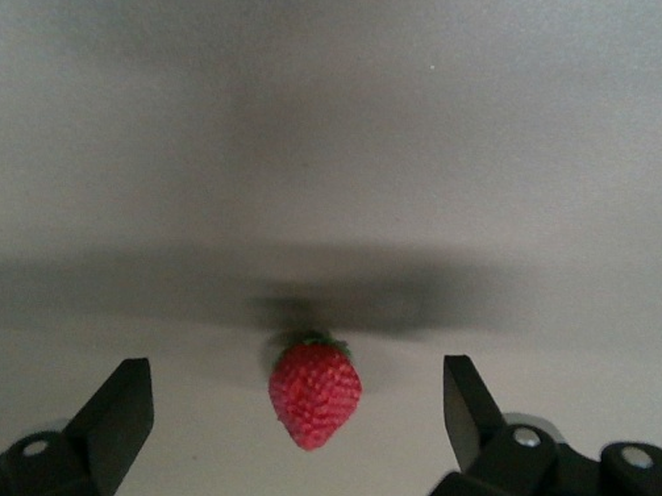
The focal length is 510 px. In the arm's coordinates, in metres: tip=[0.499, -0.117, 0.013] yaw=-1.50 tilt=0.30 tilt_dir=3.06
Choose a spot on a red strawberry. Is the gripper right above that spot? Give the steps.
Red strawberry: pixel (316, 384)
Spot straight below the gripper: (300, 356)
Offset right in the image ~ 0.006 m
Offset up in the image ~ -0.005 m
Image right, in the arm's axes = (cos(yaw), sin(yaw)) = (cos(-1.50), sin(-1.50)) = (0.071, -0.997)
Image up, in the arm's axes = (-sin(yaw), cos(yaw)) = (0.997, 0.071)
Move = offset right * image right + offset up * image up = 0.006 * (0.071, -0.997) + (-0.005) * (0.997, 0.071) = (-0.005, -0.006) m
Target = tip + move = (0.499, -0.117) + (-0.005, -0.006) = (0.494, -0.123) m
Length of the move = sqrt((-0.005)**2 + (-0.006)**2) = 0.008 m
Lined up (within 0.02 m)? 0.008 < 0.02, so yes
